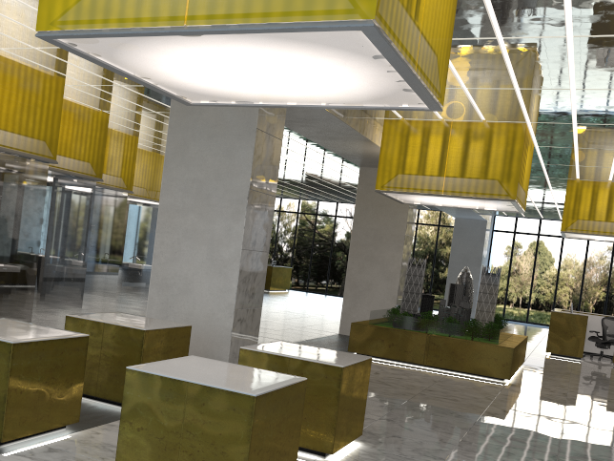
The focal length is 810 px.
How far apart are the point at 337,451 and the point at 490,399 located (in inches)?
299

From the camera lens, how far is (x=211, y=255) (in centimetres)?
1383

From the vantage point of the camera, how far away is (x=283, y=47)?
7290 millimetres

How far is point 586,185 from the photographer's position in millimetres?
30486

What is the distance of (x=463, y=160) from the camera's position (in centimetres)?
2071

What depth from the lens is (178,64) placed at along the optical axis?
8221 mm

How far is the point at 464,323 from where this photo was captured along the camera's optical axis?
21.5 m

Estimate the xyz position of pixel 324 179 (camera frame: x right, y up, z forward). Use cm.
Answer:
(69, 231, 3914)

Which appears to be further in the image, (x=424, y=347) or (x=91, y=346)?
(x=424, y=347)

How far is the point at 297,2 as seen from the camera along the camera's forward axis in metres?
6.58

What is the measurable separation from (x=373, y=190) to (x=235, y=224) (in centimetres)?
1394

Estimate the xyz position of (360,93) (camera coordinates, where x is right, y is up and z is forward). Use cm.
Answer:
(52, 144, 908)

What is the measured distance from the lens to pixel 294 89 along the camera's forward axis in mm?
9116

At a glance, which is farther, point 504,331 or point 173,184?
point 504,331

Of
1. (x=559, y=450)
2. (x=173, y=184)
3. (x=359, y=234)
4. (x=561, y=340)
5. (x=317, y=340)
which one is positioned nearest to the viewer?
(x=559, y=450)

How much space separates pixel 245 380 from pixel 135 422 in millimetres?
1115

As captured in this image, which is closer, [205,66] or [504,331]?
[205,66]

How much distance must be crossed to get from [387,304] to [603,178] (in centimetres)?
806

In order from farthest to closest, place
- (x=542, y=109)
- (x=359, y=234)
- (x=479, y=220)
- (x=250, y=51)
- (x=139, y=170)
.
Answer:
1. (x=479, y=220)
2. (x=139, y=170)
3. (x=359, y=234)
4. (x=542, y=109)
5. (x=250, y=51)

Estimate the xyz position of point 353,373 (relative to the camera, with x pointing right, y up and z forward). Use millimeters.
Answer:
(527, -1762, 10496)

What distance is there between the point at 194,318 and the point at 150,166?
2051 cm

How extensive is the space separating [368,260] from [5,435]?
19944 mm

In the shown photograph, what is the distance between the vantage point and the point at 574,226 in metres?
30.5
